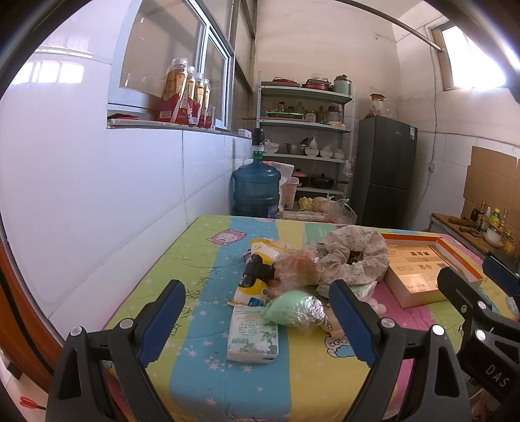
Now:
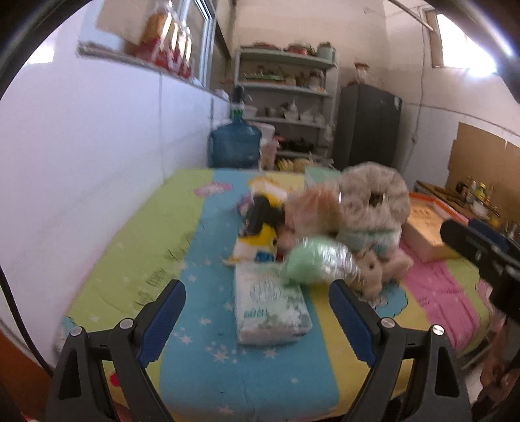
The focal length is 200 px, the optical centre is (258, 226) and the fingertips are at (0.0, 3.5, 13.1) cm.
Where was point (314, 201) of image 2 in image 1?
[294, 262]
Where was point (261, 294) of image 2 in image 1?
[246, 329]
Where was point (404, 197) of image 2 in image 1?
[381, 253]
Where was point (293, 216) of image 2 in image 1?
[280, 272]
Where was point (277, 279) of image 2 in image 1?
[260, 319]
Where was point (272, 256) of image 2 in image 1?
[262, 302]
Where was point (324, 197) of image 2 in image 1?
[302, 260]
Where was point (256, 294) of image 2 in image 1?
[242, 328]
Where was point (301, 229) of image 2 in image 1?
[284, 283]
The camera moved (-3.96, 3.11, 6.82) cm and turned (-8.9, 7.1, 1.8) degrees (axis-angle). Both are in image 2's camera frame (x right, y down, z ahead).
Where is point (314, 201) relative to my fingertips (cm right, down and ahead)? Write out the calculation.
Match in image 1: (294, 262)
Lens distortion: small
Without the rotation = (294, 262) rotated by (8.9, -7.1, -1.8) degrees = (269, 230)
Shift in x = 269 - 314 = -45 px
Pixels from centre = 269 - 258 = 11 px
Depth = (focal length · move right - pixels from centre · move ahead) / shift = (200 · (-3.96) - 11 · 6.82) / (-45) = (-792 - 75.02) / (-45) = -867.02 / (-45) = 19.3 cm
Right of the camera ≈ 5.6 cm
Down from the camera ≈ -2.6 cm
Offset = (right, down, depth) - fingertips = (5.6, -2.6, 19.3) - (0.0, 3.5, 13.1) = (5.6, -6.1, 6.2) cm
Would the fingertips close on that exact spot? no
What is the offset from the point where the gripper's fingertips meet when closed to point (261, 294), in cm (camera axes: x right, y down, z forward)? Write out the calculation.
Match in image 1: (246, 329)
Lens distortion: large, but it mostly cancels out here
Without the rotation = (246, 329) rotated by (8.9, -7.1, -1.8) degrees = (225, 294)
Shift in x = 225 - 261 = -36 px
Pixels from centre = 225 - 258 = -33 px
Depth = (focal length · move right - pixels from centre · move ahead) / shift = (200 · (-3.96) - (-33) · 6.82) / (-36) = (-792 - (-225.06)) / (-36) = -566.94 / (-36) = 15.7 cm
Right of the camera ≈ 0.3 cm
Down from the camera ≈ 5.6 cm
Offset = (right, down, depth) - fingertips = (0.3, 5.6, 15.7) - (0.0, 3.5, 13.1) = (0.3, 2.1, 2.6) cm
Would the fingertips close on that exact spot? no
